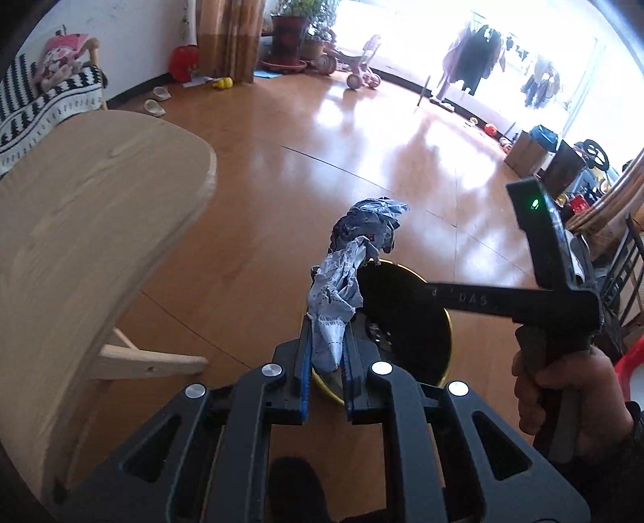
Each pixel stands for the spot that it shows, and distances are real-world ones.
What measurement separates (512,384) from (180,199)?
0.946 metres

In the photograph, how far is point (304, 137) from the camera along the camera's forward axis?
105.4 cm

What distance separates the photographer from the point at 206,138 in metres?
0.929

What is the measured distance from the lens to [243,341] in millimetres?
514

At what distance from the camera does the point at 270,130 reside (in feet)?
3.422

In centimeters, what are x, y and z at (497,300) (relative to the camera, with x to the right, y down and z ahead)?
(11.4, 2.6, 13.2)

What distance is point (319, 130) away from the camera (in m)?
1.128

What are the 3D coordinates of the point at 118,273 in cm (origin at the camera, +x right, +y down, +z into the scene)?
(-12.5, 0.8, 11.3)

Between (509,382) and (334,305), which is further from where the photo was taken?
(509,382)

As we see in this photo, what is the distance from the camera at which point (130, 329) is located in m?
0.452

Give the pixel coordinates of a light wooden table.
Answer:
(80, 225)

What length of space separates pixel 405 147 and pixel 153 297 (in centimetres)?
135.2

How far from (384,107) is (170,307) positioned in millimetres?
1893

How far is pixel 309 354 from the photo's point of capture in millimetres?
88

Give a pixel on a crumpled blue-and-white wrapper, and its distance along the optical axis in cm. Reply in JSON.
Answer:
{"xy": [346, 277], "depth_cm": 11.9}

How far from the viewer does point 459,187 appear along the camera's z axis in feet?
3.665

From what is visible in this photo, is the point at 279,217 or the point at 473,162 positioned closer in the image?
the point at 279,217

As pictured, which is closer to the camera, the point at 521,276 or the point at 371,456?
the point at 371,456

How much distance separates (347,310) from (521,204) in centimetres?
14.4
